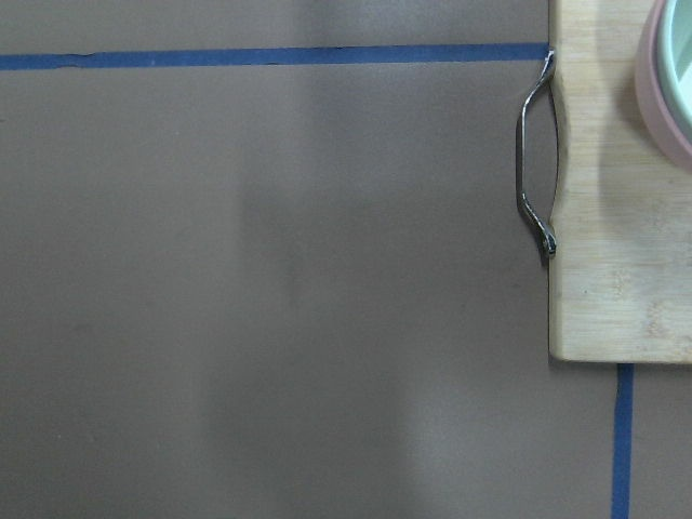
the point at (x=547, y=119) observed depth - 11.6 inches
straight-line distance the point at (x=63, y=389) to the point at (x=553, y=97) - 14.0 inches
the point at (x=63, y=389) depth (from camera) - 12.7 inches
viewer distance to the point at (x=553, y=97) - 11.4 inches
line length the point at (x=404, y=491) to the point at (x=117, y=341) - 8.0 inches
